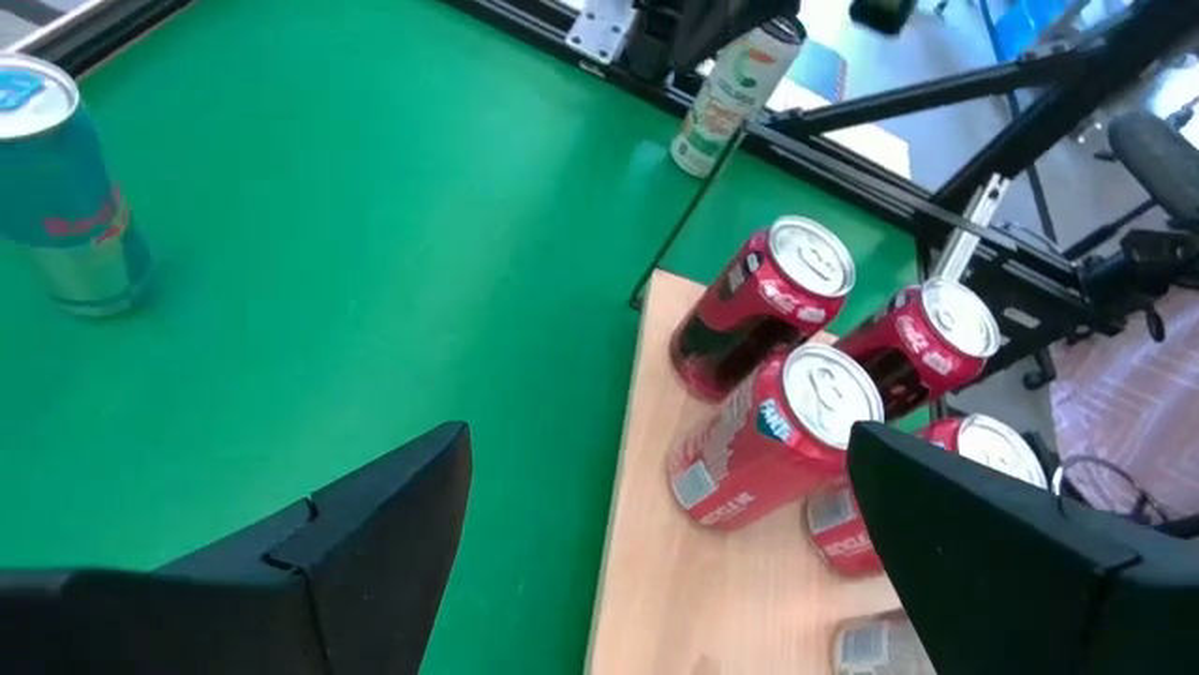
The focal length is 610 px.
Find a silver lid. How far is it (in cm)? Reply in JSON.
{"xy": [814, 259], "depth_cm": 33.6}
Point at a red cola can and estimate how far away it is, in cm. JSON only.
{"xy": [772, 300], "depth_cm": 33.2}
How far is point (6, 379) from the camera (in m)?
0.32
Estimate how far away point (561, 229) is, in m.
0.51
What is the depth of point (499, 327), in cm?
43.7
